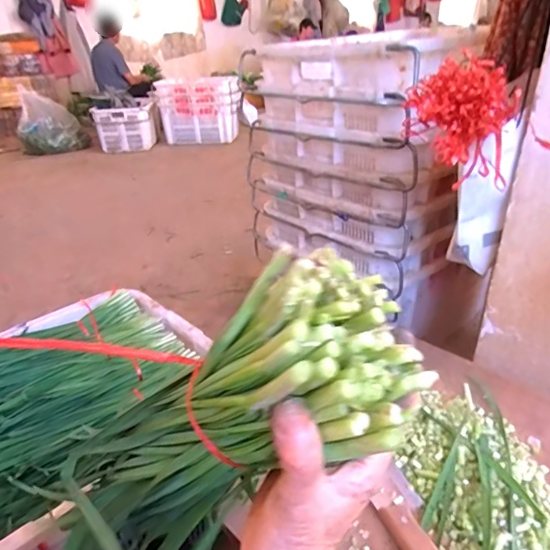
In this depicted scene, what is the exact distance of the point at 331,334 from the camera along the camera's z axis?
202 millimetres

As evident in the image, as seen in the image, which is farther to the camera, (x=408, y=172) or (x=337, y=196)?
(x=337, y=196)

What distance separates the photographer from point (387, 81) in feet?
2.71

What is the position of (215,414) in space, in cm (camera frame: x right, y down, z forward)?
(-3.2, 7.5, 23.8)

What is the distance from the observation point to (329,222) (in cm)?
106.4

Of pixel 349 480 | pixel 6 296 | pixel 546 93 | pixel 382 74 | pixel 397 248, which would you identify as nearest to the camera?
pixel 349 480

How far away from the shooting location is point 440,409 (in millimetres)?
599

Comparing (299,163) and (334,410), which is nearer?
(334,410)

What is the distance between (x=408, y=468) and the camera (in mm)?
534

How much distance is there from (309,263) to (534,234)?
0.61 m

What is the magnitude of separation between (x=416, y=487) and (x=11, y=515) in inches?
20.50

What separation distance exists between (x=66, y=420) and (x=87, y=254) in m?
1.52

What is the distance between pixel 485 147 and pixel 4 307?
1745 millimetres

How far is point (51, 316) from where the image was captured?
92.2 cm

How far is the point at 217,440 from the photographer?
0.812ft

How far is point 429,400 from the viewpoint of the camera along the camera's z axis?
63.2 centimetres

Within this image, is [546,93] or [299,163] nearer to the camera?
[546,93]

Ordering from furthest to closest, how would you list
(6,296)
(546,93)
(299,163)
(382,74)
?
1. (6,296)
2. (299,163)
3. (382,74)
4. (546,93)

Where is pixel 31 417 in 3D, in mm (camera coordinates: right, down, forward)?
(-372, 218, 678)

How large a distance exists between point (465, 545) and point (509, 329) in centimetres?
42.8

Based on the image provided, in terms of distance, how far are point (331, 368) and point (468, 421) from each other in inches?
18.45

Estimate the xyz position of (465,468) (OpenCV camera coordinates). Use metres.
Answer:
(0.220, 0.224, 0.512)

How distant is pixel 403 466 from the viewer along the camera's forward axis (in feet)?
1.76
